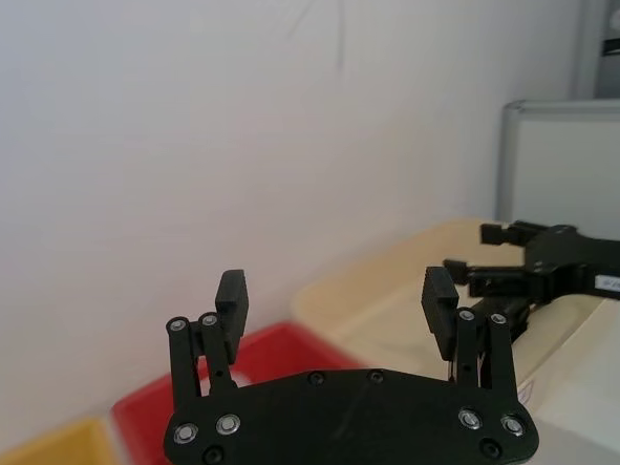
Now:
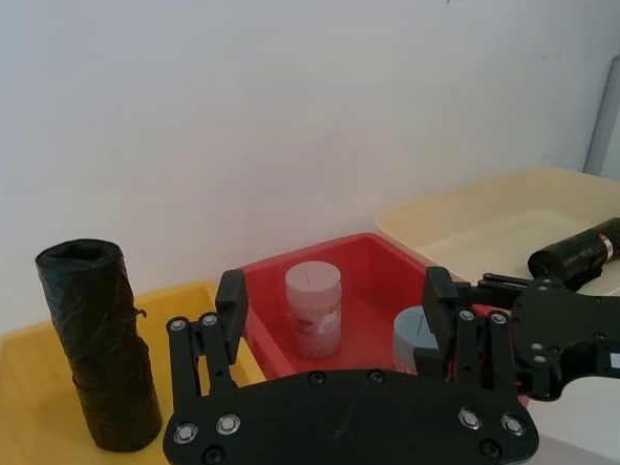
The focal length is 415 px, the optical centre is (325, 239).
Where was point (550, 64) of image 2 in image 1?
[448, 119]
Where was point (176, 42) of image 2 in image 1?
[25, 142]
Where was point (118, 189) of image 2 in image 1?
out of view
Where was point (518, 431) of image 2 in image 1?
on the gripper
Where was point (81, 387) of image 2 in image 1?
out of view
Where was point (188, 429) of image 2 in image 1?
on the gripper
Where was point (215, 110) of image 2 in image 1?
[87, 211]
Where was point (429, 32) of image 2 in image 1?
[324, 101]
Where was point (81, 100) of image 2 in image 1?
out of view
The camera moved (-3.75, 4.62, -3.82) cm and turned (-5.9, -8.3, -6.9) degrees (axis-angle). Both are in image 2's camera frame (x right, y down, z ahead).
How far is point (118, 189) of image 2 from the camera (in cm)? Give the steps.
Match in image 1: out of view, so can't triangulate
Estimated depth ≈ 40.4 cm
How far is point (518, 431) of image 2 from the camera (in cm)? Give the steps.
Match in image 1: it moves with the camera, so can't triangulate
Estimated depth ≈ 10.5 cm
